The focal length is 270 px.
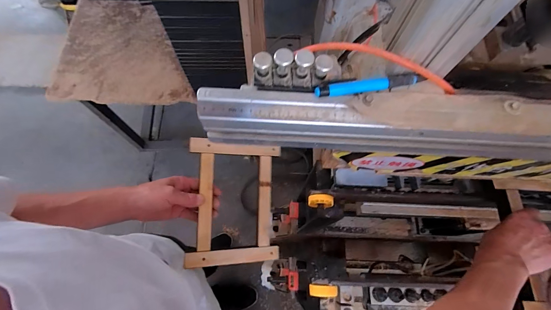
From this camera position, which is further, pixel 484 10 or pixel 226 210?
pixel 226 210

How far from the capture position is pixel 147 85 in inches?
38.93

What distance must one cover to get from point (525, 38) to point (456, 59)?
1.475 ft

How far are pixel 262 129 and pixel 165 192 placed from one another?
0.253m

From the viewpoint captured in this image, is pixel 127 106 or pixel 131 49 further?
pixel 127 106

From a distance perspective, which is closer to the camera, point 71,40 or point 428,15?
point 428,15

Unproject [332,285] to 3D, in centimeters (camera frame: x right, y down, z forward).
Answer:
(9.7, 22.2, 46.3)

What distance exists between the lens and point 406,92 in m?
0.295

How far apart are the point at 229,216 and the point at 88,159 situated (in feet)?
3.537

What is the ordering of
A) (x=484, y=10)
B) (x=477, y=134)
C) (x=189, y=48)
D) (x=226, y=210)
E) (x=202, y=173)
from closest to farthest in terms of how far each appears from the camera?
1. (x=484, y=10)
2. (x=477, y=134)
3. (x=202, y=173)
4. (x=189, y=48)
5. (x=226, y=210)

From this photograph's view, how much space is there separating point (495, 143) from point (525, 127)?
45 millimetres

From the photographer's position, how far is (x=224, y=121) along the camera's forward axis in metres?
0.299

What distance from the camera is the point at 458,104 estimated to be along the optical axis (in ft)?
0.957

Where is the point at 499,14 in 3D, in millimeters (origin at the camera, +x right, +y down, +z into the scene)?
(184, -115, 222)

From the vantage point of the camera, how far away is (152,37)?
3.537 feet

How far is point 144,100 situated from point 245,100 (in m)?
0.796

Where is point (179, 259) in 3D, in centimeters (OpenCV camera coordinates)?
(-18.0, 19.6, 50.6)

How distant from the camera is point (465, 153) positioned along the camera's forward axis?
362mm

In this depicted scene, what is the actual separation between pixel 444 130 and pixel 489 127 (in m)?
0.043

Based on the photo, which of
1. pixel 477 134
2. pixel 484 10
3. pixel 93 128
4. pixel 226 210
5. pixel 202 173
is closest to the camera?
pixel 484 10

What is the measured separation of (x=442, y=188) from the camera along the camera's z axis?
540 mm

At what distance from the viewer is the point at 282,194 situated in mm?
1505

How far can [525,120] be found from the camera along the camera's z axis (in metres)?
0.290
